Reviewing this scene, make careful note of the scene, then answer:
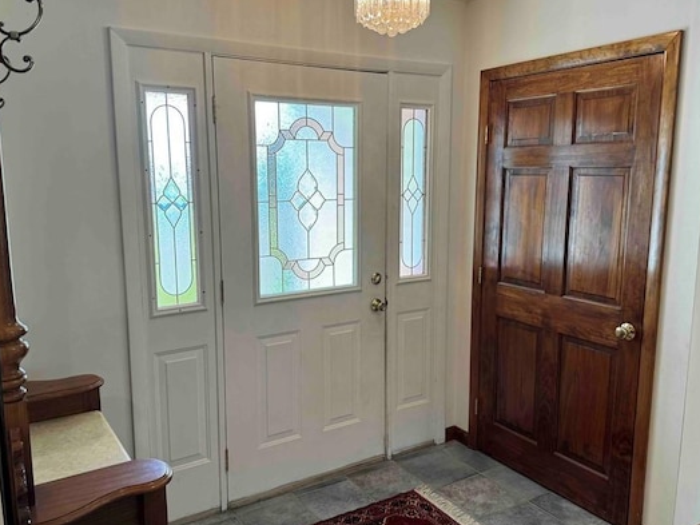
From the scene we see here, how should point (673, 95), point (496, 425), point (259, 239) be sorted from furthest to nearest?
point (496, 425) → point (259, 239) → point (673, 95)

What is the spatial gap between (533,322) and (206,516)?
1.74 metres

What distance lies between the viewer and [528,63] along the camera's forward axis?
270 centimetres

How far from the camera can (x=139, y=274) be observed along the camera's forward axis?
7.55 ft

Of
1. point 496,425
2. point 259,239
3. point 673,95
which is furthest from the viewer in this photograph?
point 496,425

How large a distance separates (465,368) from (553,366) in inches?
23.3

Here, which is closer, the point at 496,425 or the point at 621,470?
the point at 621,470

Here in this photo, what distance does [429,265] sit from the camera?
3091mm

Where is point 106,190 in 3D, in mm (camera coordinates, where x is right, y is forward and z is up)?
(-926, 2215, 274)

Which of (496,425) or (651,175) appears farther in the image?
(496,425)

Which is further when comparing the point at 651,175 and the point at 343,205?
the point at 343,205

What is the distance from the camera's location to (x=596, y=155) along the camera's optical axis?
2.44 metres

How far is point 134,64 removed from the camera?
86.8 inches

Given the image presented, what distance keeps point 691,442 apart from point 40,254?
8.43 ft

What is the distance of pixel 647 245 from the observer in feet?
7.49

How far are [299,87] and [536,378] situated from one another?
1.75 m

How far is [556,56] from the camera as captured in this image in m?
2.58

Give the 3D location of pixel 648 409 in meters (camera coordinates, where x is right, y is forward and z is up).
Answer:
(1.19, 2.34, -0.59)

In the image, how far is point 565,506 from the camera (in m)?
2.66

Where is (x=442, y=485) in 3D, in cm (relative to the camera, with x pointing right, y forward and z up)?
(45, 285, -109)

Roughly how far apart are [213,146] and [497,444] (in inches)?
81.6

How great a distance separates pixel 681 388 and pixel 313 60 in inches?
78.9

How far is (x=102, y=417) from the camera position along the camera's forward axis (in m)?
2.00
